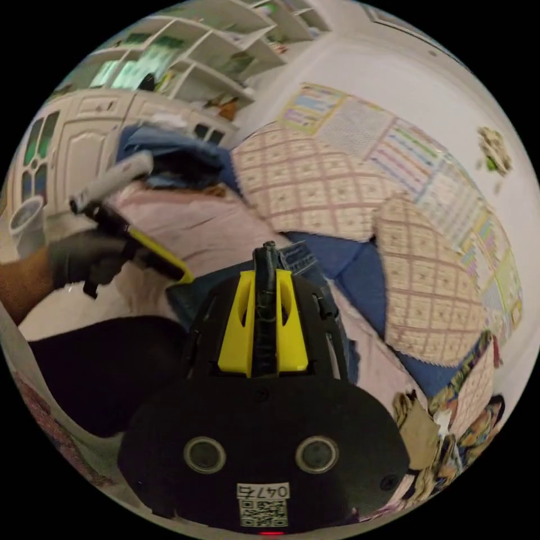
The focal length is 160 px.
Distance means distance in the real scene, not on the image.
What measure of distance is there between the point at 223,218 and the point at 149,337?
2.306ft

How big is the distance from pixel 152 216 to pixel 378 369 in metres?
1.31

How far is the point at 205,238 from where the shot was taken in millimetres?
612

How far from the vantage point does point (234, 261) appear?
610 millimetres

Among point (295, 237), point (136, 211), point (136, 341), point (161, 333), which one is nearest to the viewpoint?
point (136, 341)

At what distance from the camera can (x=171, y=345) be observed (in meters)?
0.28

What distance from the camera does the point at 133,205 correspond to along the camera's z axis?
1.691 ft

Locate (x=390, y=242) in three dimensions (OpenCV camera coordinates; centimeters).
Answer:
(76.8, -18.5, 82.5)

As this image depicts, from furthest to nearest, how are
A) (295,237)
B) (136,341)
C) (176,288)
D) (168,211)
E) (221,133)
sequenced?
(221,133) > (295,237) > (168,211) > (176,288) > (136,341)

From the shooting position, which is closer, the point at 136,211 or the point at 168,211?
the point at 136,211

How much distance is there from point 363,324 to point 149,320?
1.05m

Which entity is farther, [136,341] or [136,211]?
[136,211]

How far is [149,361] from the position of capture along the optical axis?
0.730 feet

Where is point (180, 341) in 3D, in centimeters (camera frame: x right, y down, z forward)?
(-19.9, 15.5, 30.6)

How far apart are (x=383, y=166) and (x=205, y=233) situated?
1.69 m

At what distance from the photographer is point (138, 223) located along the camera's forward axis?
475mm

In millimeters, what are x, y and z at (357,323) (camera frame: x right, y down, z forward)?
(526, 304, 831)

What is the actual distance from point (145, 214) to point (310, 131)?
1827 millimetres

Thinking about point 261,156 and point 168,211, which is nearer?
point 168,211

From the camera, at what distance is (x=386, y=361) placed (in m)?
0.71

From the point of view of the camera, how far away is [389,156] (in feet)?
3.37

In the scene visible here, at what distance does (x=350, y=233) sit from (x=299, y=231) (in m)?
0.33

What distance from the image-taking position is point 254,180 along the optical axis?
1.06 metres
